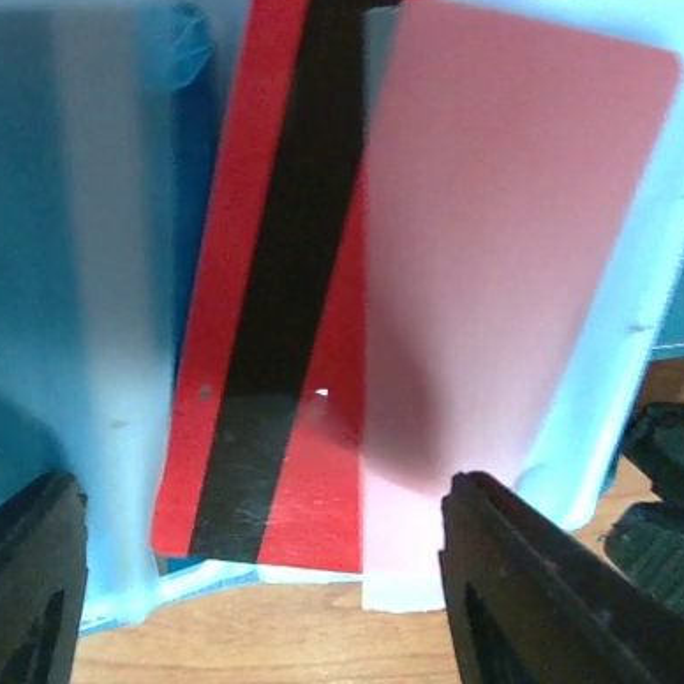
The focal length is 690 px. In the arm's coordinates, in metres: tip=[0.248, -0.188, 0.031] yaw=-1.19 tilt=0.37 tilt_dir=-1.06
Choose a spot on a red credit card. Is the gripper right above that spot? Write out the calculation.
Red credit card: at (286, 279)
Going straight down, the gripper lands at: (251, 496)
Error right in the picture: about 0.005 m
Error up in the picture: about 0.034 m
Picture right, in the arm's axes = (cos(yaw), sin(yaw)) = (cos(-1.19), sin(-1.19)) = (0.372, -0.928)
Picture up, in the arm's axes = (-sin(yaw), cos(yaw)) = (0.928, 0.372)
Move = error right * picture right + error up * picture up = 0.005 * (0.372, -0.928) + 0.034 * (0.928, 0.372) = (0.033, 0.008) m
Target = tip + move = (0.248, -0.188) + (0.033, 0.008) = (0.281, -0.180) m
Length of the move = sqrt(0.033^2 + 0.008^2) = 0.034 m
Lined up (within 0.02 m)? 0.034 >= 0.02, so no
